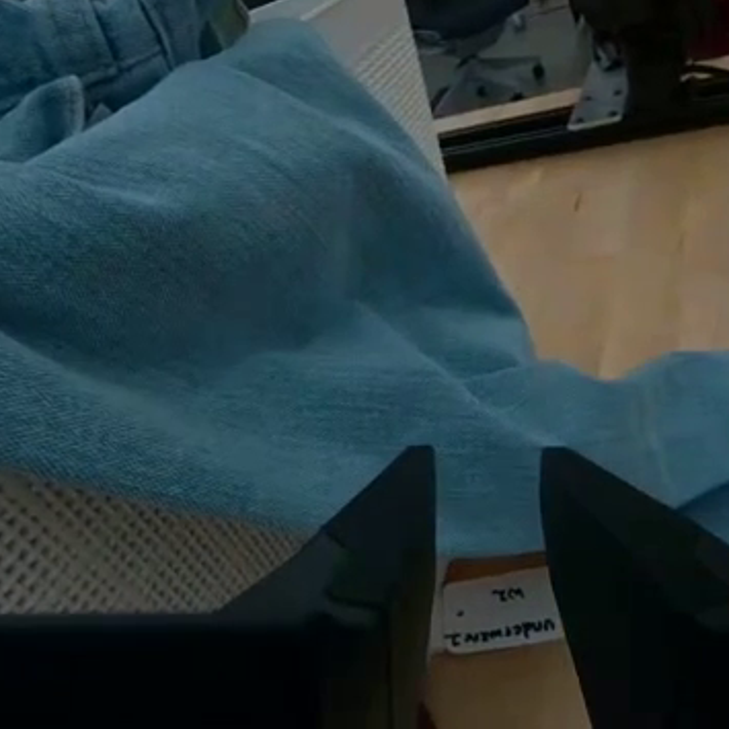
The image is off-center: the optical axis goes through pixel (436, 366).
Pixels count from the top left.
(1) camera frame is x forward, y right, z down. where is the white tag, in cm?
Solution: (28.5, 2.7, 10.4)
